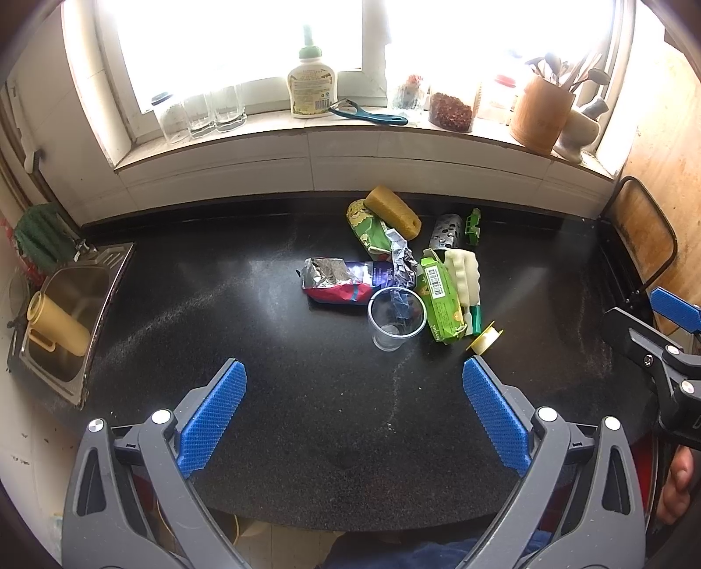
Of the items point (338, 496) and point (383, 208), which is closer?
point (338, 496)

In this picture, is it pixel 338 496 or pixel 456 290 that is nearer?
pixel 338 496

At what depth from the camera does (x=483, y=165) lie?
0.403m

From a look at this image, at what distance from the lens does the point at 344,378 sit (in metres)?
0.334

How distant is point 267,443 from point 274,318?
0.179m

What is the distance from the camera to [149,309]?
387mm

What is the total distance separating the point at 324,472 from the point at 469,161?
0.518 m

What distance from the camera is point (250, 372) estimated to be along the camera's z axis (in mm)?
337

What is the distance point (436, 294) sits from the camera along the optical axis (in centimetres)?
32.8

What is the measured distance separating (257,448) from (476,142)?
0.557 m

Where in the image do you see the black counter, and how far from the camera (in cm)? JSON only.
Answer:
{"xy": [263, 416], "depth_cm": 30.5}

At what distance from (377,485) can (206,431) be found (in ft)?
0.907

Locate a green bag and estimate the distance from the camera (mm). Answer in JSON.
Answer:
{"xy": [370, 228], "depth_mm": 407}

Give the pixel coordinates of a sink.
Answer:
(66, 307)

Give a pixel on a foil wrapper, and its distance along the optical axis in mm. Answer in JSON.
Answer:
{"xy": [346, 282], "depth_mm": 368}

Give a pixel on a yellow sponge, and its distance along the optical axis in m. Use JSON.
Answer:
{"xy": [394, 212], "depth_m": 0.409}

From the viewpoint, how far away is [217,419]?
0.085 metres

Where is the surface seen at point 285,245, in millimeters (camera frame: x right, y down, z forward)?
(-115, -68, 456)

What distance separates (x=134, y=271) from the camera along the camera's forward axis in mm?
436

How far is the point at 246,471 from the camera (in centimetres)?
26.2

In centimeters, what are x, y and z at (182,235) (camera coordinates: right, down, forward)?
(-35.7, -10.4, 48.3)
